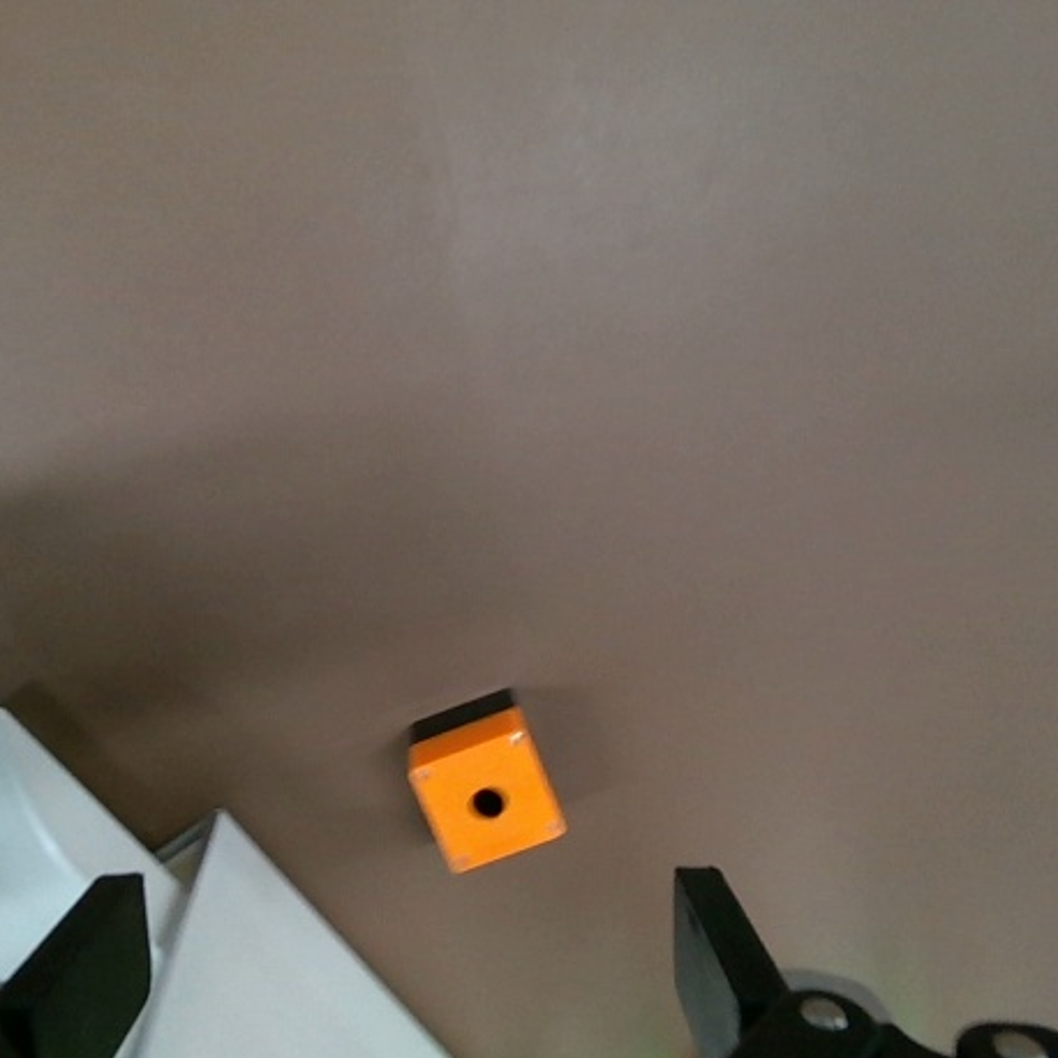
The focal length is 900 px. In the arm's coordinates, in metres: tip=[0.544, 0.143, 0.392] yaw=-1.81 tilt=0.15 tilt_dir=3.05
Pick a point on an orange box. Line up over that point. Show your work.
Orange box: at (477, 772)
Going straight down, the gripper lands at: (430, 482)
Error right in the image ≈ 0.026 m
Error up in the image ≈ -0.166 m
Image right, in the arm's axes = (cos(yaw), sin(yaw)) = (cos(-1.81), sin(-1.81)) = (-0.237, -0.972)
Image up, in the arm's axes = (-sin(yaw), cos(yaw)) = (0.972, -0.237)
Move = error right × image right + error up × image up = 0.026 × (-0.237, -0.972) + (-0.166) × (0.972, -0.237) = (-0.168, 0.014) m
Goal = tip + move = (0.544, 0.143) + (-0.168, 0.014) = (0.376, 0.157) m
Length of the move = √((-0.168)² + 0.014²) = 0.169 m
Lined up to begin with (within 0.02 m)? 0.169 ≥ 0.02, so no
